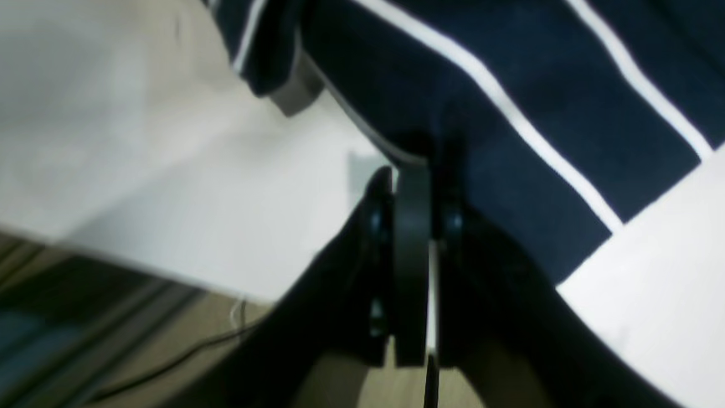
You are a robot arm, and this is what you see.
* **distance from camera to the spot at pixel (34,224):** 213 mm
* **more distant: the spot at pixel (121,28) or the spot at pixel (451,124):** The spot at pixel (121,28)
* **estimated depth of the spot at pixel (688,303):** 177 mm
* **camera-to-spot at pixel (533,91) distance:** 151 mm
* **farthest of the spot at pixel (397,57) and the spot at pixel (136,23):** The spot at pixel (136,23)
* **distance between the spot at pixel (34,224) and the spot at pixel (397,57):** 171 mm
